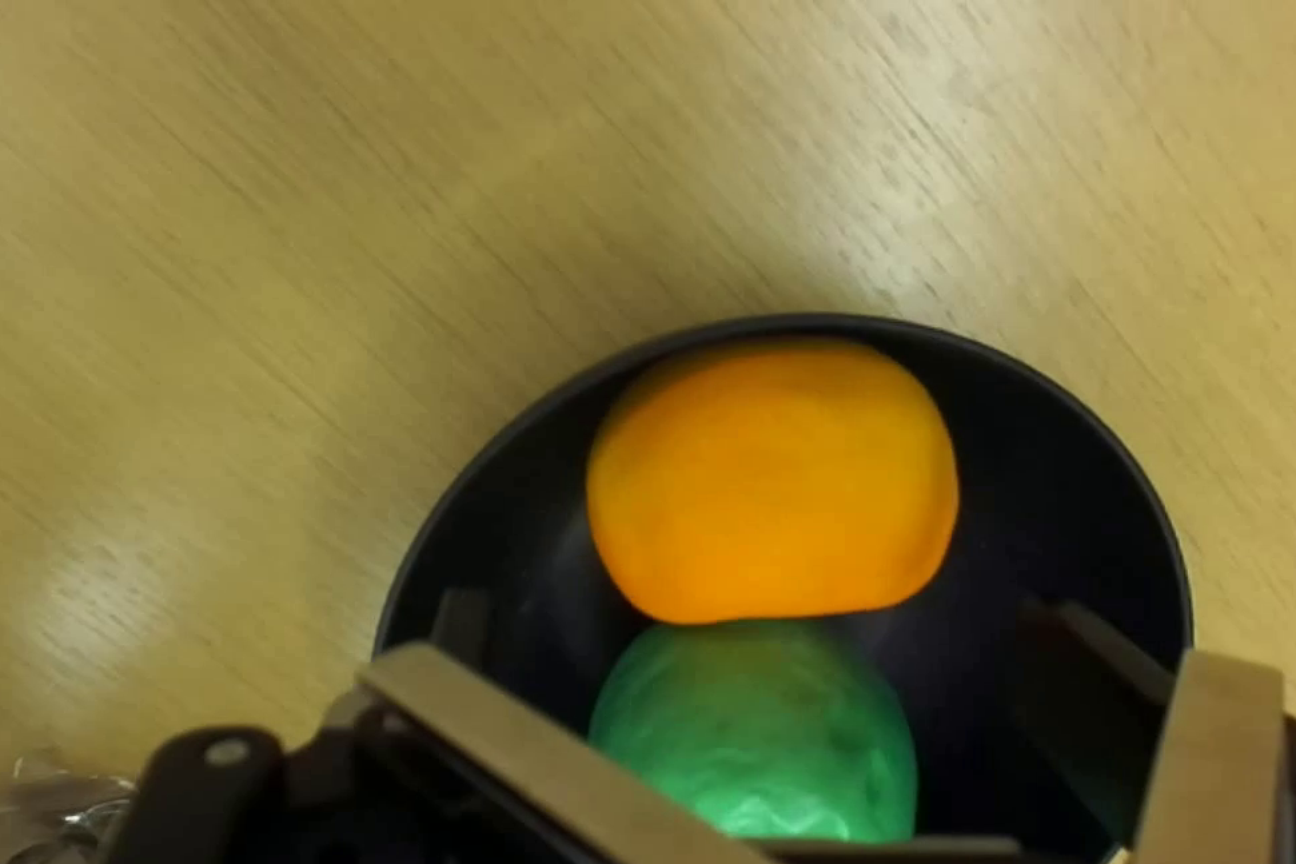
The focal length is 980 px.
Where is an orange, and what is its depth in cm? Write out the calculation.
Position in the image: (772, 478)
Edge pixels: (588, 491), (955, 467)
Span in the image = √((955 - 588)² + (491 - 467)²) = 368 px
True span ≈ 7.8 cm
Depth = focal length · true span / span in the image = 980 · 7.8 / 368 = 20.8 cm
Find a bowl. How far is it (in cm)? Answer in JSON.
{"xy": [1063, 536], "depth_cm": 22.2}
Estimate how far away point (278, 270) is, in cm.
23.8
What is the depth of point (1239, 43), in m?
0.221
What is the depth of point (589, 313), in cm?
24.3
